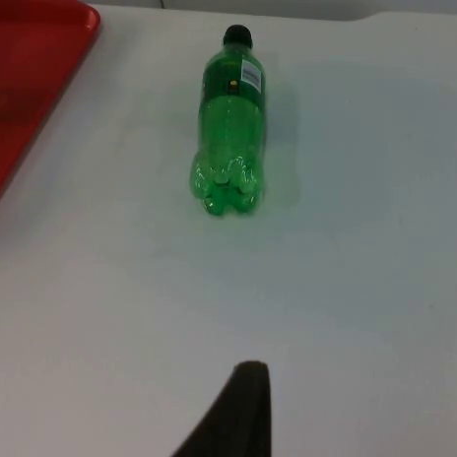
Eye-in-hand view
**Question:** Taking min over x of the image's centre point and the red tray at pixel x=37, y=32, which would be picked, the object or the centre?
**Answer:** The object.

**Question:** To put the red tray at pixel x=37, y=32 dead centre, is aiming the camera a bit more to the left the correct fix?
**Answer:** Yes.

